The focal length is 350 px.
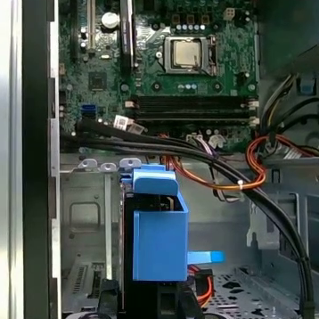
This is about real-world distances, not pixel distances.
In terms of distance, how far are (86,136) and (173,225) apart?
0.261 metres

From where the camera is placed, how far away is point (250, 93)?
0.445 meters

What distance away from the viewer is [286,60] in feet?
1.292

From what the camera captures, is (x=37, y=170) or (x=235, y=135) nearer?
(x=37, y=170)

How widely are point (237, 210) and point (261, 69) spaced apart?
17.9 cm

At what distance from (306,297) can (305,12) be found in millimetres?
265

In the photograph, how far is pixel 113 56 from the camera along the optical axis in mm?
421

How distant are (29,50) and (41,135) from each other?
6.5 centimetres

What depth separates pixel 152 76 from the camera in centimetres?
42.8

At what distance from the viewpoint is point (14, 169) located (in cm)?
41.9

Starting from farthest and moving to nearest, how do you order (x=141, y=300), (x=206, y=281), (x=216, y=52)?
(x=216, y=52), (x=206, y=281), (x=141, y=300)

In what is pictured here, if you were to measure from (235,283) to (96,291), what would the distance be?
0.550ft

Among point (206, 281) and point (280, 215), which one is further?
point (280, 215)

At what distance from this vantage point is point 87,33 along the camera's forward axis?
412mm

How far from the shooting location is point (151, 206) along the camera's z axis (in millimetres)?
132

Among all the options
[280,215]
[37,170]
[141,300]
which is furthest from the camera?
[280,215]

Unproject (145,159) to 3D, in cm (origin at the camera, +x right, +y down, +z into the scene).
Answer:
(-1.5, -0.1, 37.3)

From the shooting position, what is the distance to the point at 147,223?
125mm

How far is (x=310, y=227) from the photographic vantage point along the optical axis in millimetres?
338

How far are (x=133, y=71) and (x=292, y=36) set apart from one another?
0.583 ft

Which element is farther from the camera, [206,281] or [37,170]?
[206,281]

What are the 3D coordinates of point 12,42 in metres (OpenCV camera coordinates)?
(-0.184, -0.147, 0.423)

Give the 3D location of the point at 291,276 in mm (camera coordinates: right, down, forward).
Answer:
(134, 119, 372)
